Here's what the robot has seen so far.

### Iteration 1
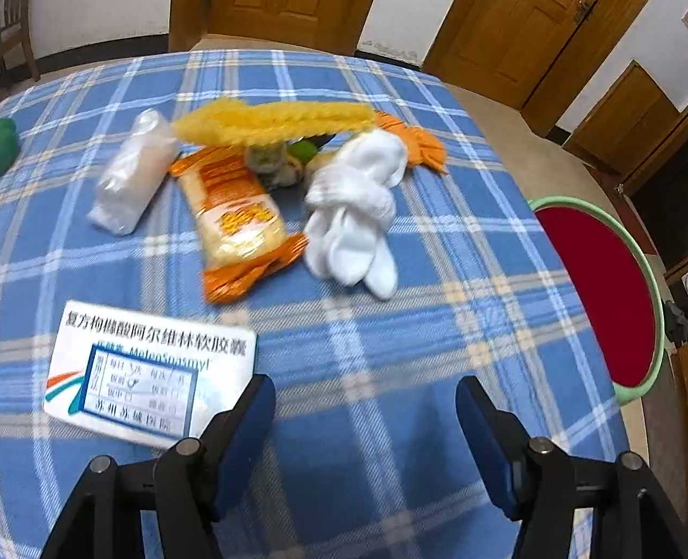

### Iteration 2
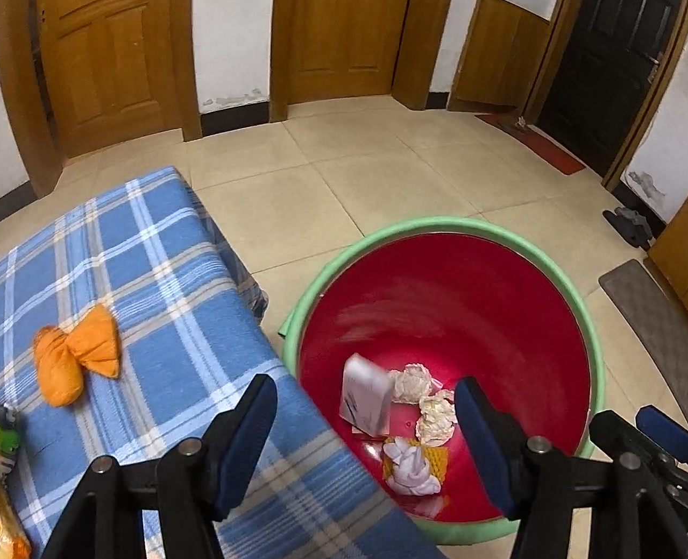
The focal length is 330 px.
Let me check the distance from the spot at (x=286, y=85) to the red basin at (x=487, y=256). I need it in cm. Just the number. 158.2
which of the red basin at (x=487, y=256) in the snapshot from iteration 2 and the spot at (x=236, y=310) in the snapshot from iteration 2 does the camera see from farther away red basin at (x=487, y=256) in the snapshot from iteration 2
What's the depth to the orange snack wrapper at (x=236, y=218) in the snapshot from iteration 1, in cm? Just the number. 14.0
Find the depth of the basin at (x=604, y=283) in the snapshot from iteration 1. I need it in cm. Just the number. 35.0
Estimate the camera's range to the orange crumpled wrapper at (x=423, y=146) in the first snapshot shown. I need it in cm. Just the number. 21.8
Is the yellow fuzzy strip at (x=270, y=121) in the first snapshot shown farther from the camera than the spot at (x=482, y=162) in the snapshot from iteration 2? no
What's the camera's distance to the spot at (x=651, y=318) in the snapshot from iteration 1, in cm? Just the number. 27.0
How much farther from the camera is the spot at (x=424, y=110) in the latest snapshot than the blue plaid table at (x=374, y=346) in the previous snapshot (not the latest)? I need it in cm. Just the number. 173.4
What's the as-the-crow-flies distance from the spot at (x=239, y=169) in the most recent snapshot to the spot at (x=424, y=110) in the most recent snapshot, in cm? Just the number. 128.3
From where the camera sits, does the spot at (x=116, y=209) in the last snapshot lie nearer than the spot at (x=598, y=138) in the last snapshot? yes
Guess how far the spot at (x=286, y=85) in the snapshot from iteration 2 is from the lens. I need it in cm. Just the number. 145.6
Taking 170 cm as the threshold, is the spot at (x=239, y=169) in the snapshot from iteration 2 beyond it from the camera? no
